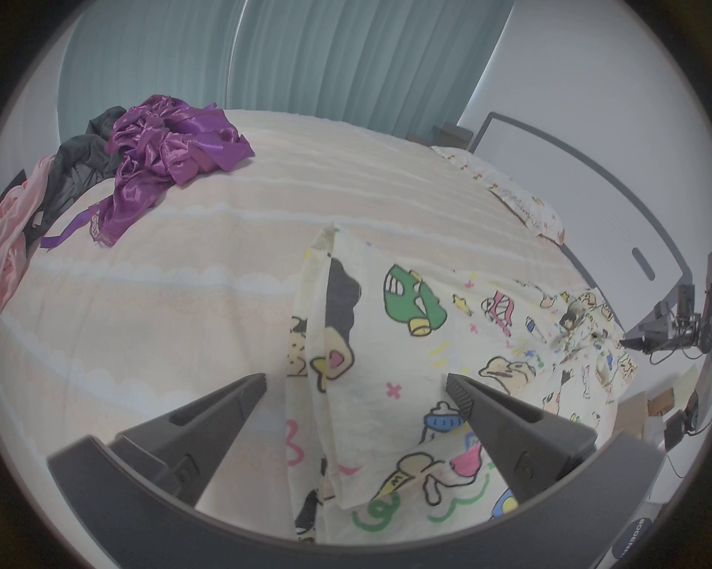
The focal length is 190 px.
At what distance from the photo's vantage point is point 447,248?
0.204 metres

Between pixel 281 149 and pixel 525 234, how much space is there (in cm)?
63.3

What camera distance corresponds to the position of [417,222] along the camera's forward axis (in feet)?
0.729

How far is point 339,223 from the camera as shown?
0.178 m

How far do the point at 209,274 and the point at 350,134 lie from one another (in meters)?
0.720

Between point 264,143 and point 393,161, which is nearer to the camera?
point 264,143

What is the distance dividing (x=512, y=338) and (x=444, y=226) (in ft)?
0.542

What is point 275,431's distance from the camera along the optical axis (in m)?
0.066

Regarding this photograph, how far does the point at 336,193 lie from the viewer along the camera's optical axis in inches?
8.42

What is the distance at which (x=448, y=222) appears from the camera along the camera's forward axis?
25.6 cm

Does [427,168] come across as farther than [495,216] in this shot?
Yes

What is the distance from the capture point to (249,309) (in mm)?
99

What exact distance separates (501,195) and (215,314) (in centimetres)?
88.4

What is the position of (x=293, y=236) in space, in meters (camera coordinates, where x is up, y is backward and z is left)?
(0.038, -0.146, 0.048)

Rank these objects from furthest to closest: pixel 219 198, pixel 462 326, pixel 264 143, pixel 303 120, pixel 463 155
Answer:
pixel 463 155 → pixel 303 120 → pixel 264 143 → pixel 219 198 → pixel 462 326

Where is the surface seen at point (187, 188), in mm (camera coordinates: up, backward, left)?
(107, -156, 184)

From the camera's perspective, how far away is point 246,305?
0.100 m

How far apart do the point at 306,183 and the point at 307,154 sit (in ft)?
0.445

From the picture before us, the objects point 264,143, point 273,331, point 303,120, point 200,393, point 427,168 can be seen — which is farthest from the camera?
point 303,120

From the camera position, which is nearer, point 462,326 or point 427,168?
point 462,326

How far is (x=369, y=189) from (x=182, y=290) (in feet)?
0.795

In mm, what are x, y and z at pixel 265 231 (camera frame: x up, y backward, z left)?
(42, -142, 71)

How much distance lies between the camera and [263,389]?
7.5cm
